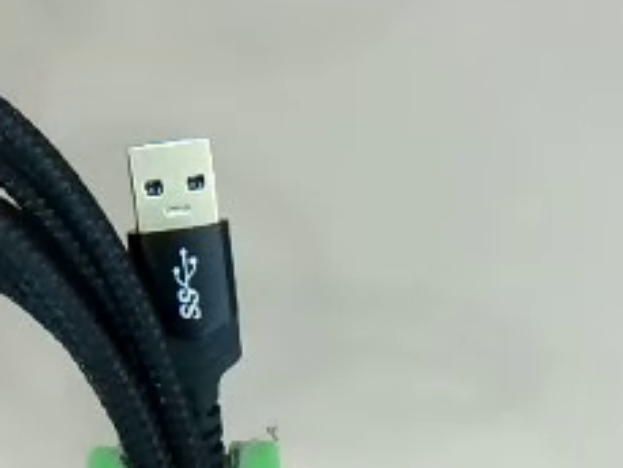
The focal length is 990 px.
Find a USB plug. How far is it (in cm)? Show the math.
Pixel: (180, 238)
Endpoints: (160, 144), (217, 397)
Size in pixels = √((217 - 160)² + (397 - 144)²) = 259 px
Physical size ≈ 3.6 cm
Distance from the camera = focal length · physical size / size in pixels = 990 · 3.6 / 259 = 13.8 cm
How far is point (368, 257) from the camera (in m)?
0.269
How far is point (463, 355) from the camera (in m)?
0.273
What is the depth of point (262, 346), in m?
0.280
